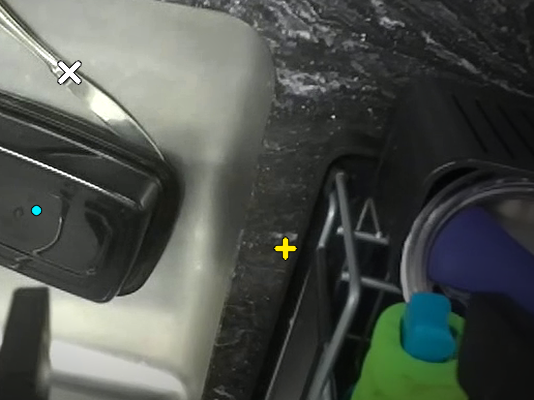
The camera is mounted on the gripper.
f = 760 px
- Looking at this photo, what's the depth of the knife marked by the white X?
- It's roughly 23.6 in from the lens.
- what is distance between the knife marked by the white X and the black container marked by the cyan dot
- Around 4.7 in, point to point.
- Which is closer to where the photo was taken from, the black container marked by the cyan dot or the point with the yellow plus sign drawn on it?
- The nearer one is the point with the yellow plus sign drawn on it.
